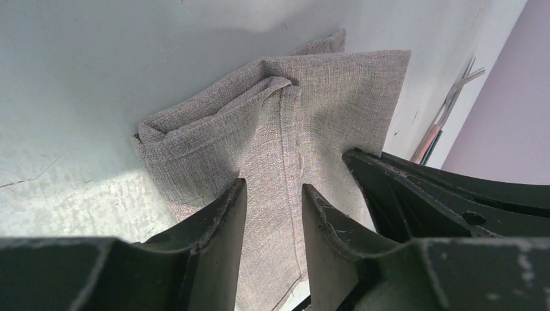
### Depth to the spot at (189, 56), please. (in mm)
122

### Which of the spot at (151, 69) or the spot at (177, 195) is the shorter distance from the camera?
spot at (151, 69)

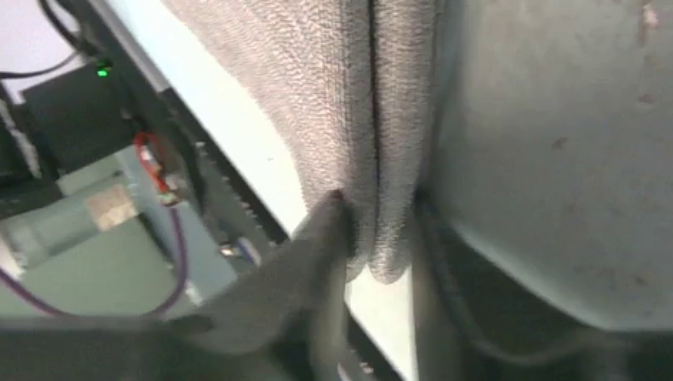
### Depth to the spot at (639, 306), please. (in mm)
102

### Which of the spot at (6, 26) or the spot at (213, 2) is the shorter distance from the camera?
spot at (213, 2)

